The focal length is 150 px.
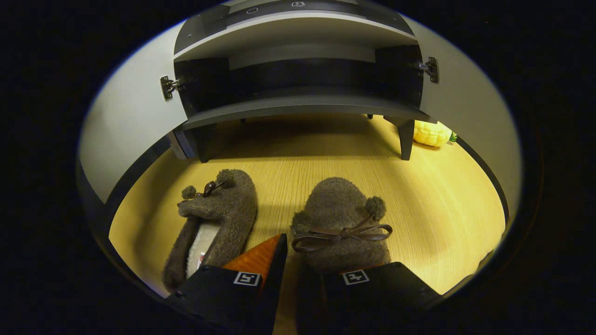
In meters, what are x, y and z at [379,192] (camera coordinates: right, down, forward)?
(0.126, 0.038, 0.206)

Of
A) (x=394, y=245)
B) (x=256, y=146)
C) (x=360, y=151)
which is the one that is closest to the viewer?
(x=394, y=245)

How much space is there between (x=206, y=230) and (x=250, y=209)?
0.226ft

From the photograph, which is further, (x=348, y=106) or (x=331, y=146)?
(x=331, y=146)

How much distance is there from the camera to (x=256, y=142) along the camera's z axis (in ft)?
1.207

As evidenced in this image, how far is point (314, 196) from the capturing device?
165 mm

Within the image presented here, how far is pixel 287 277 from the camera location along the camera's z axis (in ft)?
0.413

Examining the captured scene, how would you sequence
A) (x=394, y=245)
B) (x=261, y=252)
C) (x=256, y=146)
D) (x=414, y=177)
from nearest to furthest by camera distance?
(x=261, y=252) < (x=394, y=245) < (x=414, y=177) < (x=256, y=146)

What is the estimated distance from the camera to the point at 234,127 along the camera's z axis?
0.476 meters

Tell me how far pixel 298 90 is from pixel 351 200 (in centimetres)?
29.2

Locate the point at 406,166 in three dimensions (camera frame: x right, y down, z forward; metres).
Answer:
(0.217, -0.011, 0.244)

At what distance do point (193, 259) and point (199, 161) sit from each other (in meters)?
0.306

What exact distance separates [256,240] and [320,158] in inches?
8.00

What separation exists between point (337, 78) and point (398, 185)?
0.415 metres

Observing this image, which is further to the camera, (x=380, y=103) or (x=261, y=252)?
(x=380, y=103)

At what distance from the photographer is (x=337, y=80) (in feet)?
1.286

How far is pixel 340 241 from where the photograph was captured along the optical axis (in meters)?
0.106

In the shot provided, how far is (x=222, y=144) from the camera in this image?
38.5 centimetres

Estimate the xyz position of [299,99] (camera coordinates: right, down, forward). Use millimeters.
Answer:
(1, -131, 214)

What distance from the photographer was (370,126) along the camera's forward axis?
0.397 meters

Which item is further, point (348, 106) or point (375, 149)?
point (375, 149)

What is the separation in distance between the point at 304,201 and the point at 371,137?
265mm

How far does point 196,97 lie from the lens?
0.244m
